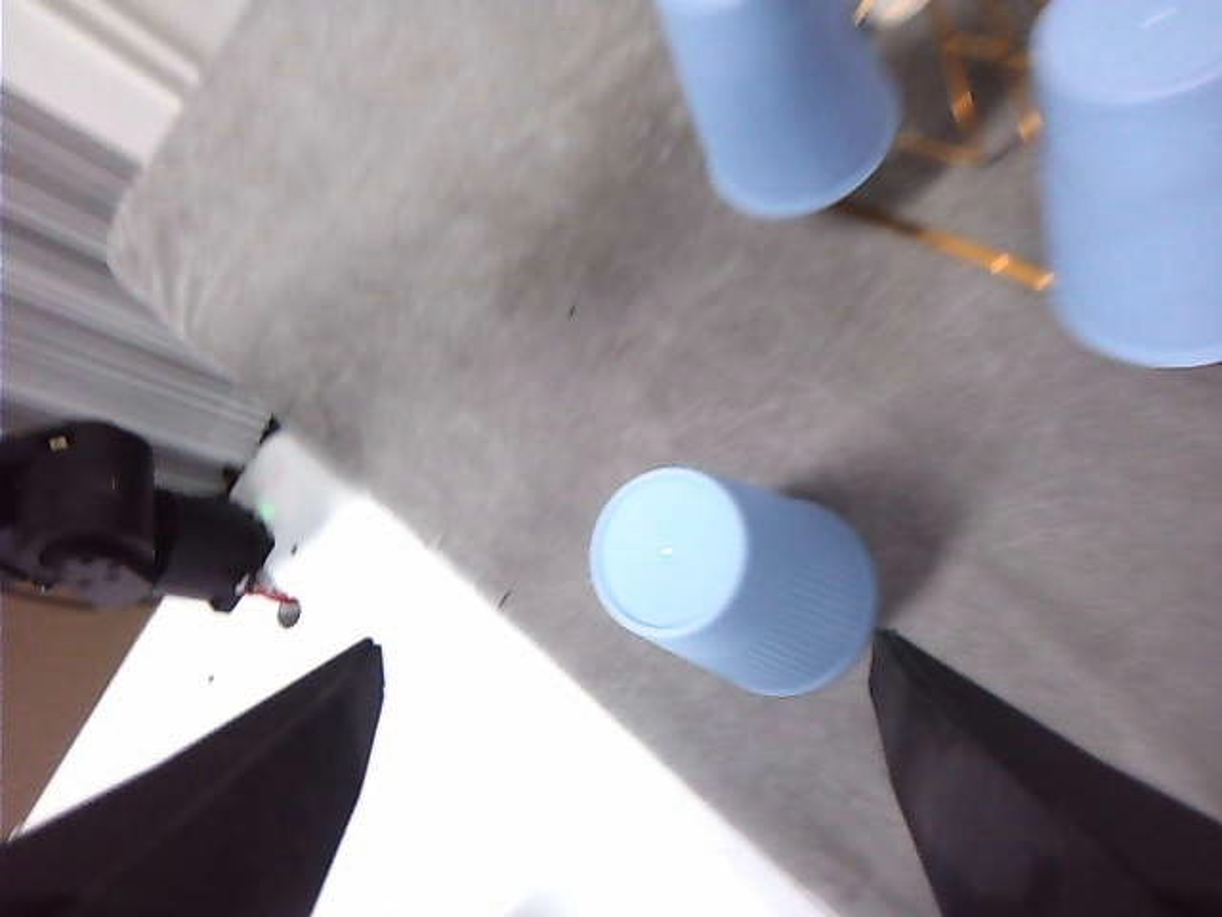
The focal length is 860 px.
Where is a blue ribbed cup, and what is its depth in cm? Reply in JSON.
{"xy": [749, 581], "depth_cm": 26.7}
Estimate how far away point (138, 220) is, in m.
0.716
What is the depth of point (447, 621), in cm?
45.0
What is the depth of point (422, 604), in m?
0.462
